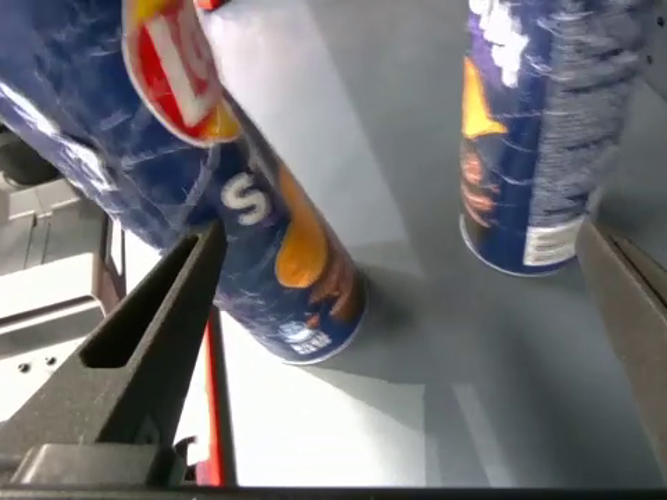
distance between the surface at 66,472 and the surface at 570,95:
14.6 centimetres
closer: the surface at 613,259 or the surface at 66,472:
the surface at 66,472
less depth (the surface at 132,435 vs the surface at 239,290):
the surface at 132,435
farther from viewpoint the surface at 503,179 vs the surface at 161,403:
the surface at 503,179
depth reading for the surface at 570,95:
13.0 centimetres
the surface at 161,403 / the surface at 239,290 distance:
8.4 centimetres
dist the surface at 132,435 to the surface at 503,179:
14.7 centimetres
